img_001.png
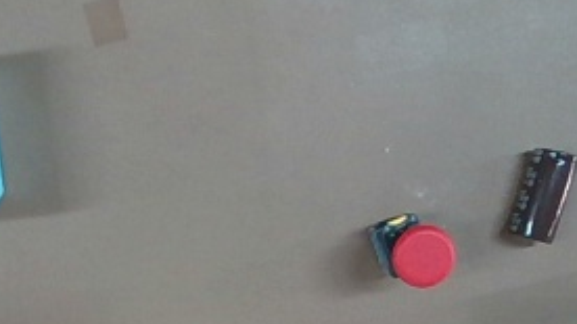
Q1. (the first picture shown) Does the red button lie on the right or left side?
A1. right

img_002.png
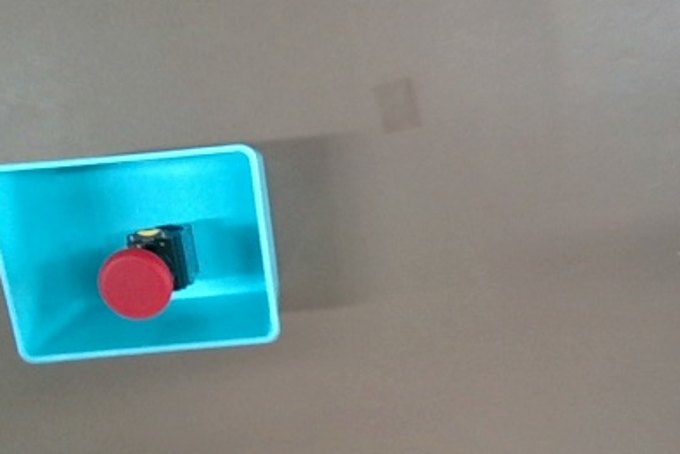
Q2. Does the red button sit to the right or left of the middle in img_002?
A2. left

